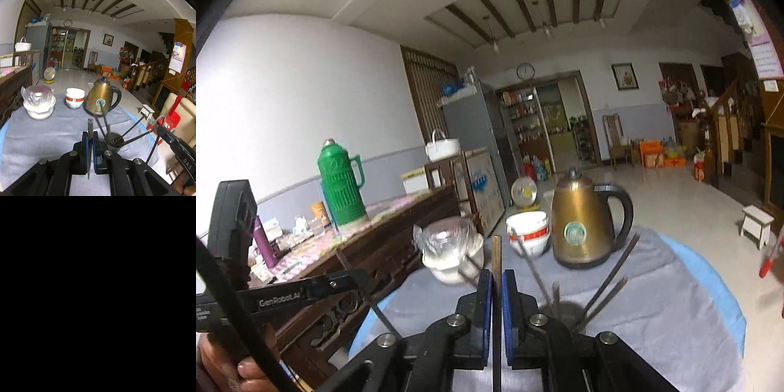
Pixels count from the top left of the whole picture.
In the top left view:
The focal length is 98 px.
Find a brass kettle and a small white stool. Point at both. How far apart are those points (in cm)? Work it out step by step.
Brass kettle: at (101, 97), depth ≈ 53.3 cm
Small white stool: at (147, 111), depth ≈ 177.1 cm
Gap in the image plane ≈ 117.2 cm
Depth gap = 177.1 − 53.3 = 123.8 cm
Distance = √(gap in the image plane² + depth gap²) = √(117.2² + 123.8²) = 170.5 cm
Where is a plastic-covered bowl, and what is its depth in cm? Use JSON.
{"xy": [39, 103], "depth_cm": 41.3}
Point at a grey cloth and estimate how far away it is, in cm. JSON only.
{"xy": [37, 140], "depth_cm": 37.0}
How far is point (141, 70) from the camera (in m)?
2.639
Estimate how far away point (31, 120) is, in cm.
45.4
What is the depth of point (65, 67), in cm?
435.4
